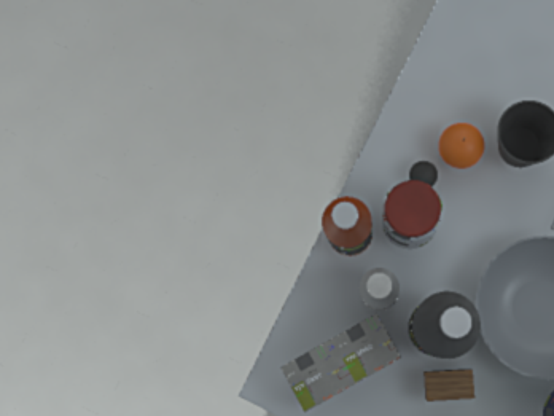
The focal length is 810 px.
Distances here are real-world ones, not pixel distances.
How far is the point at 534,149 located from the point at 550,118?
6.8 cm

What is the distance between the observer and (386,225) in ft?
3.333

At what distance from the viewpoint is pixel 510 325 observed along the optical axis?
3.500ft

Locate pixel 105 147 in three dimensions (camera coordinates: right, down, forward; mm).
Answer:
(-428, -153, 2143)

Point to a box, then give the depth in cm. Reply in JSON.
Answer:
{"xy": [341, 362], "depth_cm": 101.6}

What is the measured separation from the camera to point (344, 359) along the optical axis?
3.333 ft

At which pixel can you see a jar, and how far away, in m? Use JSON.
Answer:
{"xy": [411, 214], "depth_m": 0.993}

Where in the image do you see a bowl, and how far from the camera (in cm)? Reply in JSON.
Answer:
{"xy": [546, 306], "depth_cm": 106.5}

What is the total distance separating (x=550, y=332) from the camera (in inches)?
41.71

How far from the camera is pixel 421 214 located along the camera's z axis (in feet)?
3.254

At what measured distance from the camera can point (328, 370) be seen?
101.6 centimetres

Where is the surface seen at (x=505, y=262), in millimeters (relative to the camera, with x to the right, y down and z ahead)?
(306, 73, 1062)

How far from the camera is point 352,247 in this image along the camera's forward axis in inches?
40.19

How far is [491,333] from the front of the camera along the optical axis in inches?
41.28
